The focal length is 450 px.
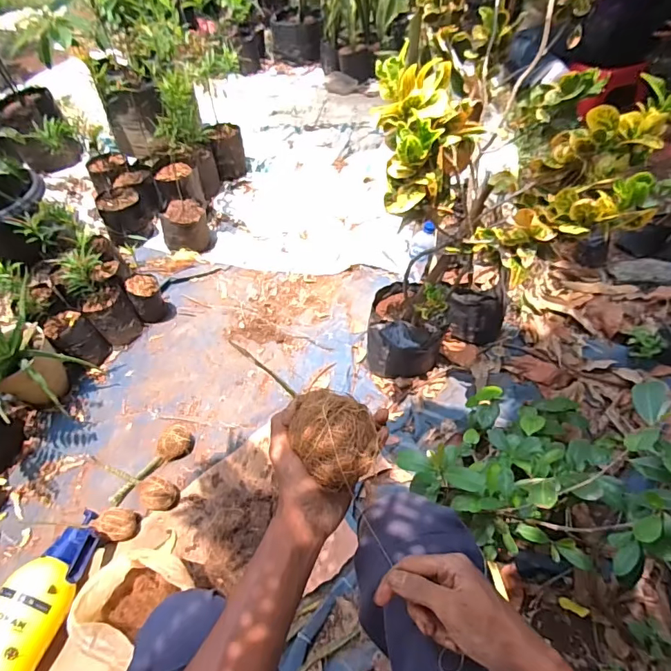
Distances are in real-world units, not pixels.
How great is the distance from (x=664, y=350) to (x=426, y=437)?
0.605 metres

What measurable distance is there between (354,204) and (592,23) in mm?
1047

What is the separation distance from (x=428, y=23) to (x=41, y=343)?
1.232 meters

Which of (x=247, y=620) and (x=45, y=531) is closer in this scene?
(x=247, y=620)

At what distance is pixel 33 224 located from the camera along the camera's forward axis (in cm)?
118.3

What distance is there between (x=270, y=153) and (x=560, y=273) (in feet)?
4.178

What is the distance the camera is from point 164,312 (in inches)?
53.67

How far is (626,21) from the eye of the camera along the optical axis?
1.735m

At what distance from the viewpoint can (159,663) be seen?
0.389m

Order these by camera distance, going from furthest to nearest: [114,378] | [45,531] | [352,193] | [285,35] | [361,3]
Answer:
[285,35] → [361,3] → [352,193] → [114,378] → [45,531]

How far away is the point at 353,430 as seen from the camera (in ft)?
1.335

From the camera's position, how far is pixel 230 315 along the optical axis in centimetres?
138.8

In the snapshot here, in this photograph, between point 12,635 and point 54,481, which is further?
point 54,481

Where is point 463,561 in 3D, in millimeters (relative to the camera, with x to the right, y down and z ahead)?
(110, 196, 392)

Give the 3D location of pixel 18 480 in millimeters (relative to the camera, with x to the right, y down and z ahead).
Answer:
(-782, 357, 1062)

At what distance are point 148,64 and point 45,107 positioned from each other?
70.4 cm

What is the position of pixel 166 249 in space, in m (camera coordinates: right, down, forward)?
(-0.595, -0.303, 1.551)

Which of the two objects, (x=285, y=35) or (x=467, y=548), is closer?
(x=467, y=548)

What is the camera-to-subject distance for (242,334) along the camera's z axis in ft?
4.389

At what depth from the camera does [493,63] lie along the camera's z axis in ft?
3.382

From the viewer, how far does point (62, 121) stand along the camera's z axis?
1.389 metres

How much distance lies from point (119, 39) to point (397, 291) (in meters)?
1.437

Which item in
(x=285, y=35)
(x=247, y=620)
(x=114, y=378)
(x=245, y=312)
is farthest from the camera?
(x=285, y=35)
